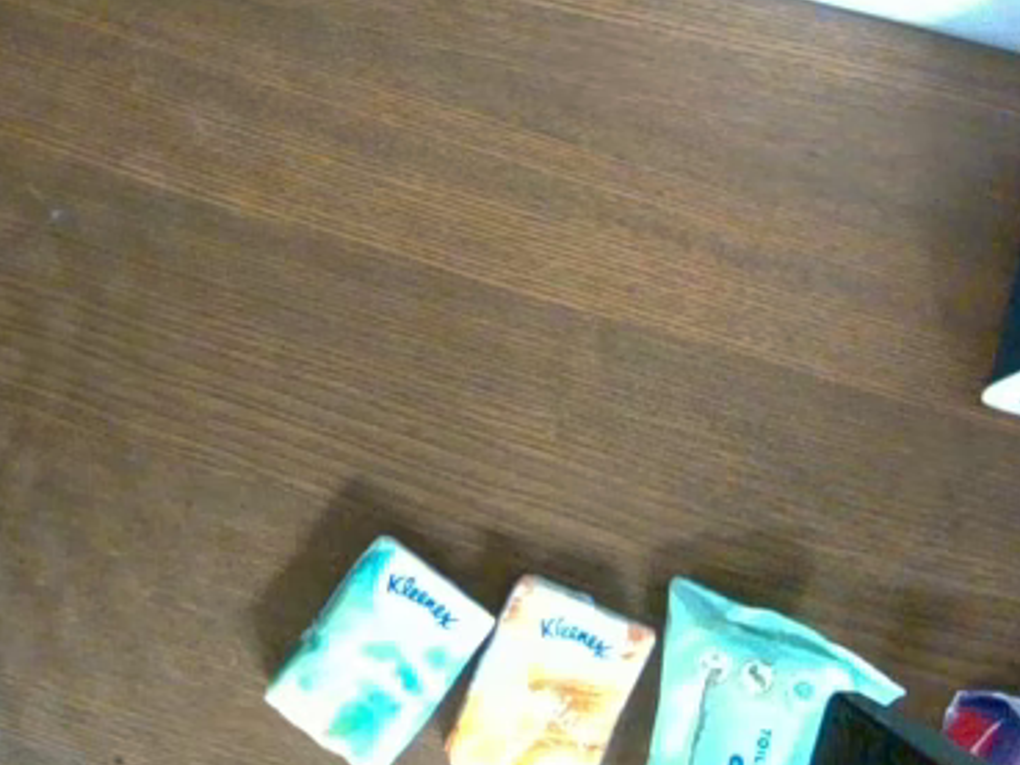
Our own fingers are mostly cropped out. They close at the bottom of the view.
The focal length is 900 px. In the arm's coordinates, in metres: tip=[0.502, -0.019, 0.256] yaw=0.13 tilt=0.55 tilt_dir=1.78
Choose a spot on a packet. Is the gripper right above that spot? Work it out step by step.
Packet: at (402, 628)
Going straight down, the gripper lands at: (402, 586)
Offset right in the image: about 0.000 m
Offset up in the image: about -0.015 m
Image right, in the arm's axes = (cos(yaw), sin(yaw)) = (cos(0.13), sin(0.13)) = (0.992, 0.130)
Image up, in the arm's axes = (-sin(yaw), cos(yaw)) = (-0.130, 0.992)
Move = offset right * image right + offset up * image up = 0.000 * (0.992, 0.130) + (-0.015) * (-0.130, 0.992) = (0.002, -0.015) m
New position = tip + move = (0.502, -0.019) + (0.002, -0.015) = (0.504, -0.034) m
Length of the move = sqrt(0.002^2 + (-0.015)^2) = 0.015 m
Lined up (within 0.02 m)? 0.015 < 0.02, so yes
